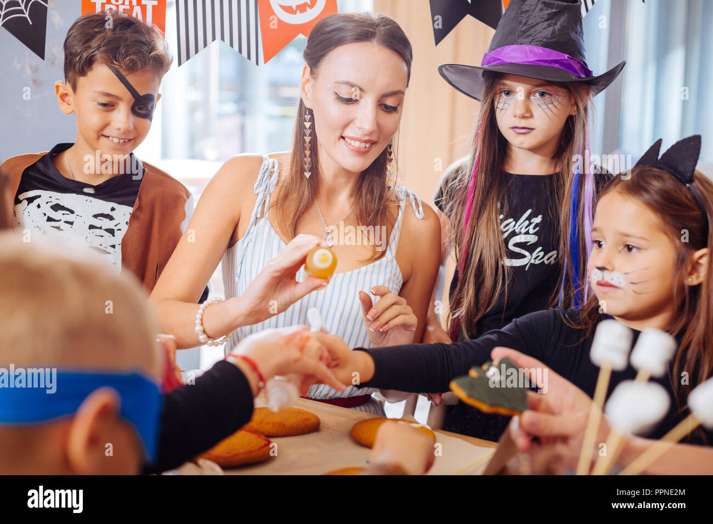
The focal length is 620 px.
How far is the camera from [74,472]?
50 centimetres

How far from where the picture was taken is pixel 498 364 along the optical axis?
824mm

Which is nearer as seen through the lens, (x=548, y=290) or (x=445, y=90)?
(x=548, y=290)

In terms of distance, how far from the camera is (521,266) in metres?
1.31

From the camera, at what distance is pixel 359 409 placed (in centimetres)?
125

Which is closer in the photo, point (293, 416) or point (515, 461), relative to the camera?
point (515, 461)

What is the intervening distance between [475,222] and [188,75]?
233cm

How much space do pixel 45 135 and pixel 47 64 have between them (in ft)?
0.55

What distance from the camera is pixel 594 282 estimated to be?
100 cm

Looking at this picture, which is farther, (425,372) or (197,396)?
(425,372)

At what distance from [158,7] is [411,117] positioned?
1.11 meters

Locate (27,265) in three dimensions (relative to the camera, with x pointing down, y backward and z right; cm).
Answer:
(0, -50, -26)

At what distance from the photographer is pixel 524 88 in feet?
4.22

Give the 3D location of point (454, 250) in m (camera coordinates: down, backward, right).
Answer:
(-0.03, -1.41, 0.23)

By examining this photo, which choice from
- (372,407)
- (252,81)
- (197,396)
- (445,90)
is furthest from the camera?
(252,81)

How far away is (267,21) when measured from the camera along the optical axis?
1521 millimetres

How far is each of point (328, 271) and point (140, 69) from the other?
2.29 feet

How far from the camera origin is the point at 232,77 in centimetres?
314

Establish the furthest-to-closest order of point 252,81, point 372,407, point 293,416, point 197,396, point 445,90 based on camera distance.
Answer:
point 252,81 → point 445,90 → point 372,407 → point 293,416 → point 197,396

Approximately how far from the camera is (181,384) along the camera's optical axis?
0.83 metres

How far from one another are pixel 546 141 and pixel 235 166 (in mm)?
689

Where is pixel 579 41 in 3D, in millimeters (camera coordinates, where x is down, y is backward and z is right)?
(-482, -1351, 487)
